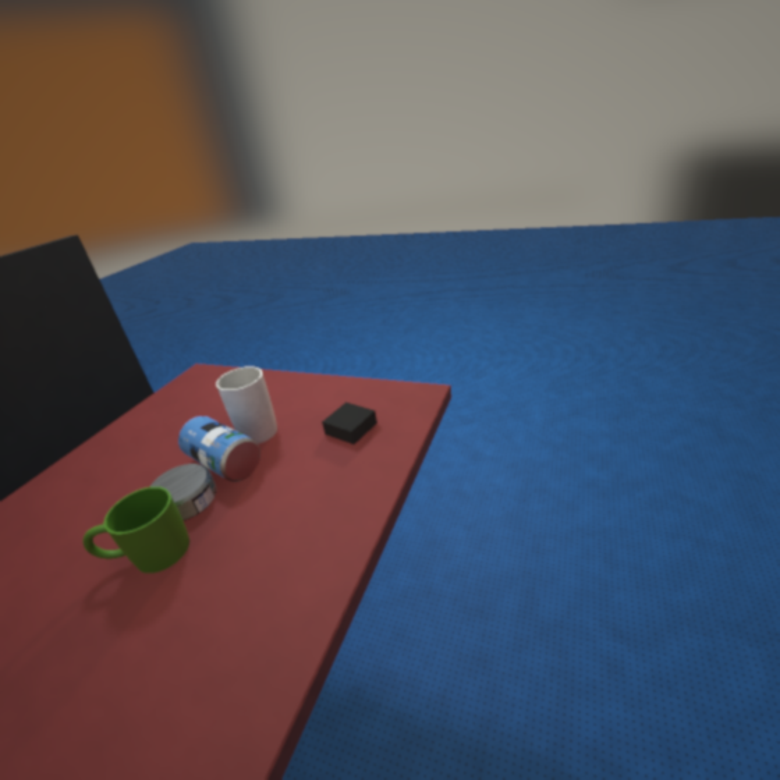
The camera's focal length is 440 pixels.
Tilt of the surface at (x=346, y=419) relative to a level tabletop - 0°
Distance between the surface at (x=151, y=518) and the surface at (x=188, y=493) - 5.1 cm
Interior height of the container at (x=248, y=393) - 10.4 cm
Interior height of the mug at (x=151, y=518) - 7.3 cm
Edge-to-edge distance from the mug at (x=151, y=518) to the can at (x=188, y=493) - 0.7 cm
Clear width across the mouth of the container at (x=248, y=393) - 6.7 cm
